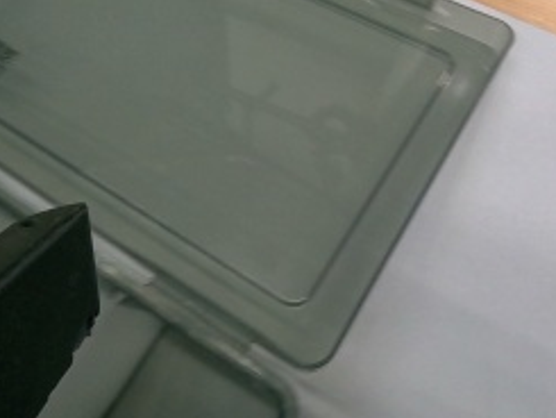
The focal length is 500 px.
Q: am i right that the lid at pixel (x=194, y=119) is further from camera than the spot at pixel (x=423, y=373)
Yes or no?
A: Yes
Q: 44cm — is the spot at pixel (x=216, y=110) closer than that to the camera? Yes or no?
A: Yes
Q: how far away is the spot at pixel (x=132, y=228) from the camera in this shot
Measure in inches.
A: Looks like 6.7in.
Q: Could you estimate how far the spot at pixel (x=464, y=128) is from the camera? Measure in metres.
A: Roughly 0.171m.
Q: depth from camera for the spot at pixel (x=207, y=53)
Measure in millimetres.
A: It's roughly 191mm from the lens.
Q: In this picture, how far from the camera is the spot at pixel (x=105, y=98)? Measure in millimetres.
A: The spot at pixel (x=105, y=98) sits about 189mm away.
